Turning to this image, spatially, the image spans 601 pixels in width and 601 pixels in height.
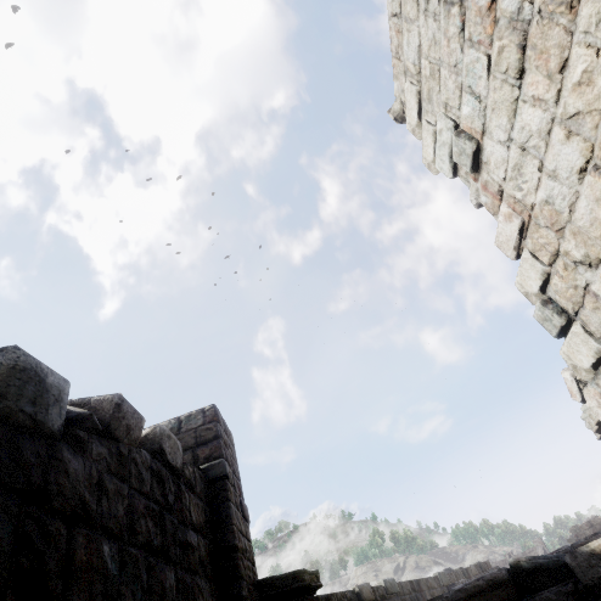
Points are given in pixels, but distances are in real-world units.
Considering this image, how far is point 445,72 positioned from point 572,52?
5.51 feet

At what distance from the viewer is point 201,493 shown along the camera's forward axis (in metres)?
5.39

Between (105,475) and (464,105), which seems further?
(464,105)

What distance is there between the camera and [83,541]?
2533 millimetres

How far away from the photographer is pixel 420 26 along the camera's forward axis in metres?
4.34

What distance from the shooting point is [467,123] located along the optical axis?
4239 millimetres

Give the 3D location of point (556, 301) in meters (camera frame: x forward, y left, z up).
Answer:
(4.03, -2.63, -0.01)

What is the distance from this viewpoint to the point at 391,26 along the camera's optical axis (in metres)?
4.93

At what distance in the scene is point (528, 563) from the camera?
361 centimetres

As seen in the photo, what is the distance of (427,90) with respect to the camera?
4735 millimetres

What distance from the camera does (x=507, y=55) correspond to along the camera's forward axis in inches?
131

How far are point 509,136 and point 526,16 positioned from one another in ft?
3.18

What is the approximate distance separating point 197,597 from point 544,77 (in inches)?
231

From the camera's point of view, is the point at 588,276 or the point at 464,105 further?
the point at 464,105

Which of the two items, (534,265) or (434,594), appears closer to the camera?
(534,265)

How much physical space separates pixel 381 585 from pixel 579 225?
1136 centimetres

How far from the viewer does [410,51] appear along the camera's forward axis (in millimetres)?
4740

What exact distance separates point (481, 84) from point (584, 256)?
187 centimetres

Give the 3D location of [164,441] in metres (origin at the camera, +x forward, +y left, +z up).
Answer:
(4.49, 1.59, -1.65)

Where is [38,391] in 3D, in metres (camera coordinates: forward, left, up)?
(2.47, 1.69, -0.59)

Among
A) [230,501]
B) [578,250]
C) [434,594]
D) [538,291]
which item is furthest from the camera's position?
[434,594]

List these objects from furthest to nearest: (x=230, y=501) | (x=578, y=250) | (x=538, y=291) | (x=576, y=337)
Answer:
(x=230, y=501)
(x=538, y=291)
(x=576, y=337)
(x=578, y=250)

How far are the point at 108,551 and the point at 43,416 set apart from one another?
1.15 metres
